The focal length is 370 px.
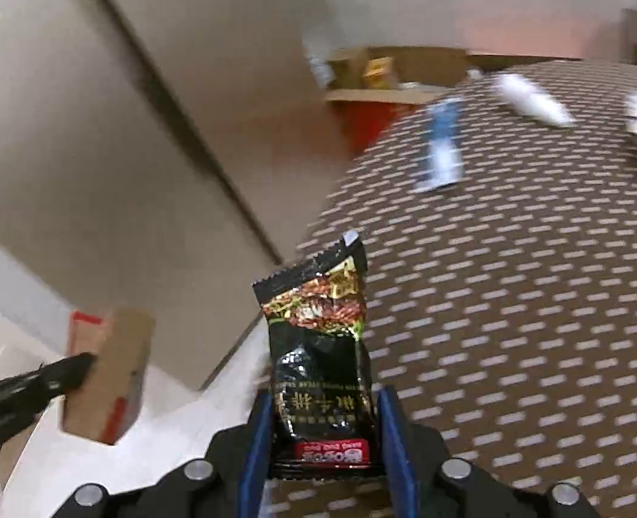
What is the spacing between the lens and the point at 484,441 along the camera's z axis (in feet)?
0.376

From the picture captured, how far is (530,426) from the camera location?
0.112 metres

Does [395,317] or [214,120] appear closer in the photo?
[395,317]

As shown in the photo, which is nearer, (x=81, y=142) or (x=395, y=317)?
(x=395, y=317)

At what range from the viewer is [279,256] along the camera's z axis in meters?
1.106

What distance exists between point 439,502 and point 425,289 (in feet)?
0.373

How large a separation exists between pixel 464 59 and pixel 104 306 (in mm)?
1182

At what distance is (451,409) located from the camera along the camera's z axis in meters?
0.128

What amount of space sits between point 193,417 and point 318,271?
40.64 inches

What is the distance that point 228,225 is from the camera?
3.083 feet

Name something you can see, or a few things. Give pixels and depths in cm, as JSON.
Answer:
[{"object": "black snack wrapper", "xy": [316, 348], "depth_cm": 11.8}, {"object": "blue tube", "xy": [440, 149], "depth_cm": 21.5}, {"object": "dotted brown table", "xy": [590, 355], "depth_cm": 11.9}]

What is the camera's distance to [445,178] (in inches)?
8.00

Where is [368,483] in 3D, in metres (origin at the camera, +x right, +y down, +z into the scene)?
(0.019, 0.084, 0.120)

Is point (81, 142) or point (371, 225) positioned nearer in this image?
point (371, 225)

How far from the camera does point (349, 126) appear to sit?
4.350ft

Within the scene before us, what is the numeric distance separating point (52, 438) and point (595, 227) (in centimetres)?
183.0

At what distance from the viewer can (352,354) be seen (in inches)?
4.61

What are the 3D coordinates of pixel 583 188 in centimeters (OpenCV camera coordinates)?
(15.2, -4.6, 17.2)
